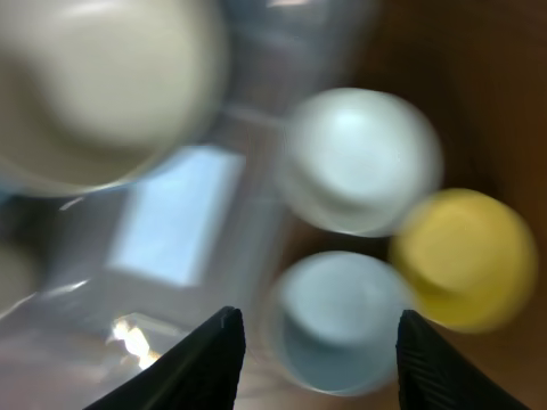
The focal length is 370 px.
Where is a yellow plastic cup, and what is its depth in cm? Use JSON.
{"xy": [462, 249], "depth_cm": 36.8}
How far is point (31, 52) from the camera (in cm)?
27.6
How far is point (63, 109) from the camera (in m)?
0.29
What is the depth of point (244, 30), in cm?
33.4
